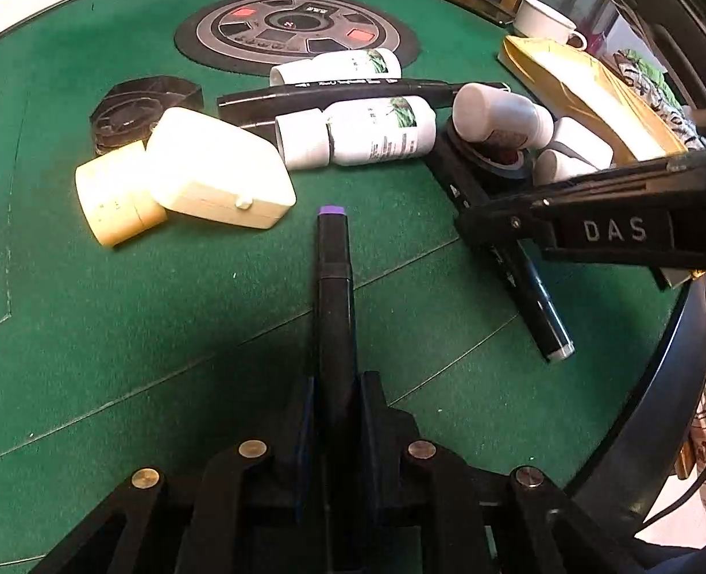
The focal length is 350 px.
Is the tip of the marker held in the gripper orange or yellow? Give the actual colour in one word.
Purple
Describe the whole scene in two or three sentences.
A black gripper holds a dark marker upright in the view over a green table marked with thin pale lines. Beyond it are several white bottles, more black markers, a pale yellow bottle with a darker yellow cap and a black octagonal object. A black arm marked DAS reaches in from the right, and a white cup and a yellow envelope-like item sit near the far right edge.
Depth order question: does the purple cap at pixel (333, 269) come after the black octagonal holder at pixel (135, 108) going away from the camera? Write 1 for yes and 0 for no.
0
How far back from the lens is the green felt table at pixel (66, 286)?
I'd estimate 4.9 inches.
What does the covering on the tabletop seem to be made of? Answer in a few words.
Felt or a similar fabric
